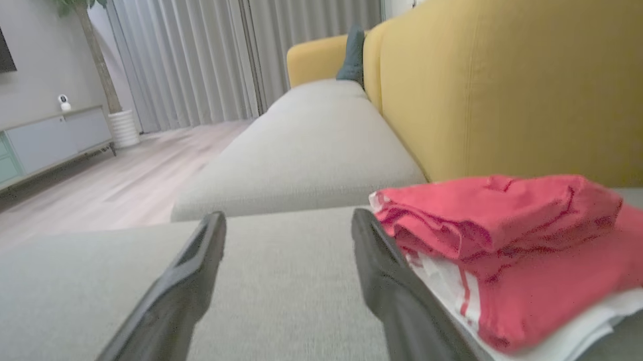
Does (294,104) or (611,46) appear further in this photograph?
(294,104)

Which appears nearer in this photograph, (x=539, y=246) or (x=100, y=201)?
(x=539, y=246)

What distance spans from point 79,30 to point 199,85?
1.29m

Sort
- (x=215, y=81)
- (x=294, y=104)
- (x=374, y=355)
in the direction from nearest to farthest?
(x=374, y=355)
(x=294, y=104)
(x=215, y=81)

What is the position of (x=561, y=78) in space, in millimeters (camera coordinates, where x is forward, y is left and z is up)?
(499, -338, 144)

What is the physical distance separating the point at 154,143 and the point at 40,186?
1.15 meters

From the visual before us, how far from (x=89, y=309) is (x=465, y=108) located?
0.58m

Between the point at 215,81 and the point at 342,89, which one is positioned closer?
the point at 342,89

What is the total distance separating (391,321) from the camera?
0.08m

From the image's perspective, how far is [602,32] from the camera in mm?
476

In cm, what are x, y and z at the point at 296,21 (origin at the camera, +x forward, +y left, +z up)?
(354.6, 27.2, 170.4)

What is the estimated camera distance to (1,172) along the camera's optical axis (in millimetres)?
1830

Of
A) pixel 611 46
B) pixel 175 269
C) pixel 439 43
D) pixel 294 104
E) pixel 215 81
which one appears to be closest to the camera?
pixel 175 269

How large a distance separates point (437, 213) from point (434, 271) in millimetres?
59

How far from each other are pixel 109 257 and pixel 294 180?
1.209 feet

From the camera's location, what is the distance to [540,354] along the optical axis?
0.21 meters

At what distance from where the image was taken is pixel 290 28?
3574mm

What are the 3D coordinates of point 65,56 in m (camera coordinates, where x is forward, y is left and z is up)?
(2.807, 2.395, 1.173)

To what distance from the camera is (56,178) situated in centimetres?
245.0

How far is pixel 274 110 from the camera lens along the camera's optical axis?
1676 mm

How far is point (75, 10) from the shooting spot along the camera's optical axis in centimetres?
288.0

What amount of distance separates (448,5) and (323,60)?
2.28m

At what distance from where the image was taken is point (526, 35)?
486 mm
